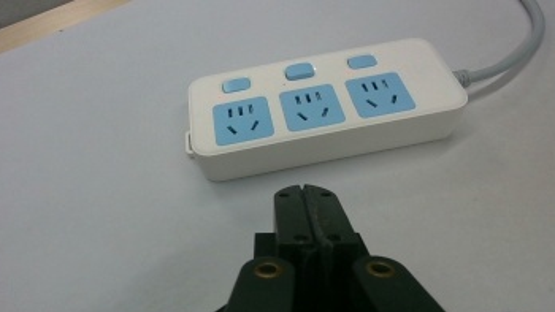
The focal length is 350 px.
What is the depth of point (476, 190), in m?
0.20
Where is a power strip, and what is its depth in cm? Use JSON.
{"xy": [317, 108], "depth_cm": 20.6}
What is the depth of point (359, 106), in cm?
20.4
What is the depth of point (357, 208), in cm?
20.2
